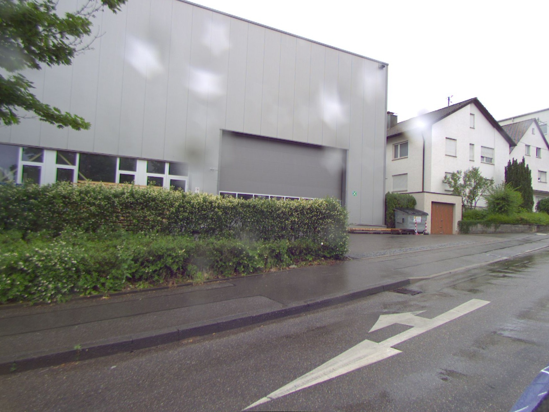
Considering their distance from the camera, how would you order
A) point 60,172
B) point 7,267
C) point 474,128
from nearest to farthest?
point 7,267, point 60,172, point 474,128

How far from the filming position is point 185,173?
17.0m

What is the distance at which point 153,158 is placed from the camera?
1628 centimetres

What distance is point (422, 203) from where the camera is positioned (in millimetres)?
22762

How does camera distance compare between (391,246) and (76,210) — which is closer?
(76,210)

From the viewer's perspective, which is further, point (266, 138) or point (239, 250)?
point (266, 138)

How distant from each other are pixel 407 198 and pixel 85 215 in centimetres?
2026

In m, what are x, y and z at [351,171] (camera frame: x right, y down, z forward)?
(4.83, -2.07, 21.11)

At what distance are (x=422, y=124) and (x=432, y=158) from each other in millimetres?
2739

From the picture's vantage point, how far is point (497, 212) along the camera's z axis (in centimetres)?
2284

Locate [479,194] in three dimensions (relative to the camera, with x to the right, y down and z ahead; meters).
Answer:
(15.09, -0.79, 24.82)

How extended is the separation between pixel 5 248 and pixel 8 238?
831mm

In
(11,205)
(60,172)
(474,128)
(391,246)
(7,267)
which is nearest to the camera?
(7,267)

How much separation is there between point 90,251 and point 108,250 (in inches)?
11.0

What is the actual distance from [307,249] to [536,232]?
61.5 feet

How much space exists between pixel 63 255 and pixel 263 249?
3.75 m

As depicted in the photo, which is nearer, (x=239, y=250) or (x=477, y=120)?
(x=239, y=250)

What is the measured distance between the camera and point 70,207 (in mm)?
6849

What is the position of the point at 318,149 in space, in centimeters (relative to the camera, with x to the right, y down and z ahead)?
(272, -327, 2063)

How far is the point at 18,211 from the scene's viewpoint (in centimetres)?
665

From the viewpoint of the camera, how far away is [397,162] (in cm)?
2980

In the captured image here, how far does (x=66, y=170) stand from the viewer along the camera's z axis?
701 inches

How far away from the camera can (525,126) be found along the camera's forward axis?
39985 mm
